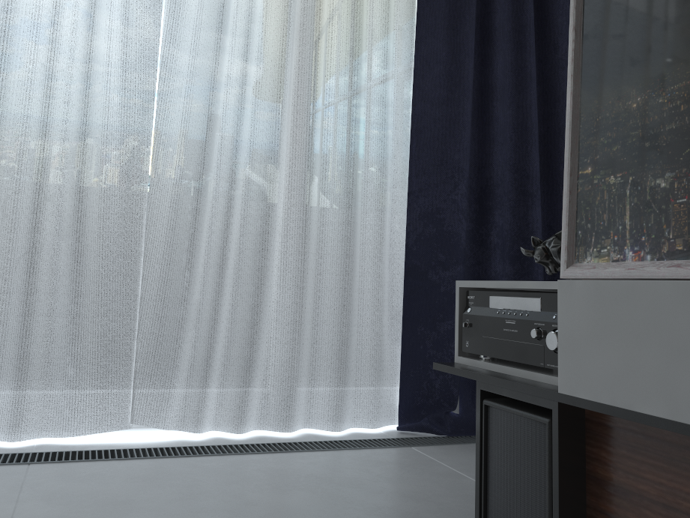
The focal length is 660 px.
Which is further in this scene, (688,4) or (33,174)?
(33,174)

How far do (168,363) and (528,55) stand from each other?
68.4 inches

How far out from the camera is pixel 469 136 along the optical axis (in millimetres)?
2429

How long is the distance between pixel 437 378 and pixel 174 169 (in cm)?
115

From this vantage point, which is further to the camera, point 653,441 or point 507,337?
point 507,337

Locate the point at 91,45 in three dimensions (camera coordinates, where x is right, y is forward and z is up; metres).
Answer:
(-0.77, 1.95, 0.65)

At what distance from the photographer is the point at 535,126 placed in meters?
2.51

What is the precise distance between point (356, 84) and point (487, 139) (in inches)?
22.5

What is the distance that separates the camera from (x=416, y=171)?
238cm

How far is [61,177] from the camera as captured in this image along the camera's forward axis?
1.99 m

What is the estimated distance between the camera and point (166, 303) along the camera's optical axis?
207cm

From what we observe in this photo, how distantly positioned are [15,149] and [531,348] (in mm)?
1565

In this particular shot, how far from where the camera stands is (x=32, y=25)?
1.97 meters

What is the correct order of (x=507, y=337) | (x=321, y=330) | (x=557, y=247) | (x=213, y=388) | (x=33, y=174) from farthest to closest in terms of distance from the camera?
(x=321, y=330)
(x=213, y=388)
(x=33, y=174)
(x=557, y=247)
(x=507, y=337)

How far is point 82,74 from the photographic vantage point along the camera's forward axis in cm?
196

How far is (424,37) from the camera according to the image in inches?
94.6

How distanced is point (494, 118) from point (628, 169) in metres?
1.51

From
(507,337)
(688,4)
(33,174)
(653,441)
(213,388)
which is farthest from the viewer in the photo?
(213,388)

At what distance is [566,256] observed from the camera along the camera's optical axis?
1135 mm

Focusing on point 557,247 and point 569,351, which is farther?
point 557,247

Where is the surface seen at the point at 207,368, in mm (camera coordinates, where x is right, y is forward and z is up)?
(-428, 2092, -337)

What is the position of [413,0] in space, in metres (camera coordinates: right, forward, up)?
(0.26, 2.39, 0.96)

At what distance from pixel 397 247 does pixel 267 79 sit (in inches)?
29.5
